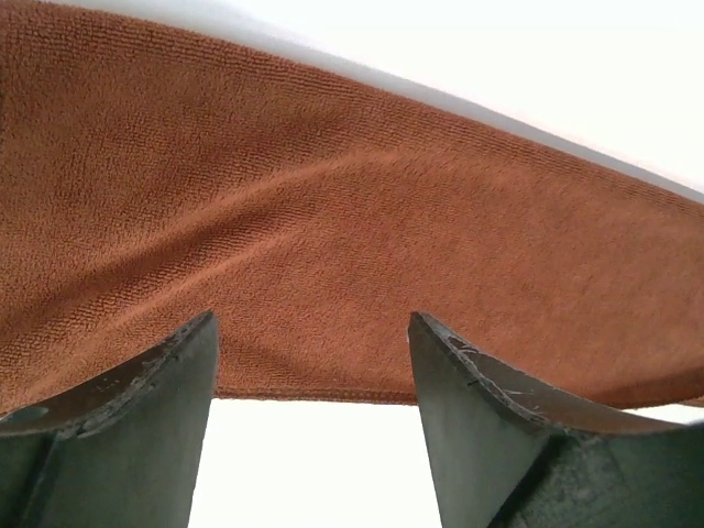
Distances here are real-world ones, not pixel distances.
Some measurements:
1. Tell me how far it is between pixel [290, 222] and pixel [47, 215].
about 3.5 inches
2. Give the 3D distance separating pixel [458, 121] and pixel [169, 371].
about 6.3 inches
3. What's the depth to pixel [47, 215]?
about 6.0 inches
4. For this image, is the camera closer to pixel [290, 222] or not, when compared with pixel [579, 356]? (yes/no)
yes
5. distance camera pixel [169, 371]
about 3.8 inches
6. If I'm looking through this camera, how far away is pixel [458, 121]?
about 8.1 inches
